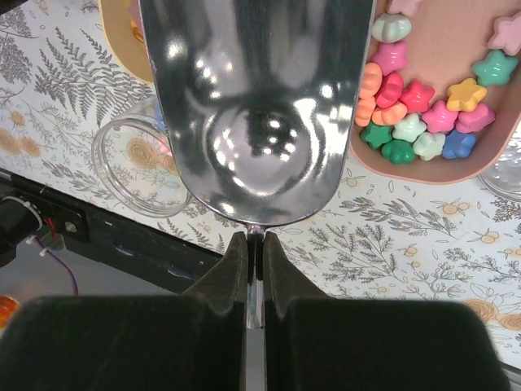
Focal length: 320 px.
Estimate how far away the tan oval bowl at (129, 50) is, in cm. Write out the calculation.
Physical size ≈ 2.2 cm
Edges: (110, 47), (135, 38)
Apparent size = √((135 − 110)² + (47 − 38)²) = 27 px
Depth = focal length × physical size / apparent size = 320 × 2.2 / 27 = 26.1 cm
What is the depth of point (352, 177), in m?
0.297
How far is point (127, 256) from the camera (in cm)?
49.1
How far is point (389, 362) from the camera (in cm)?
3.0
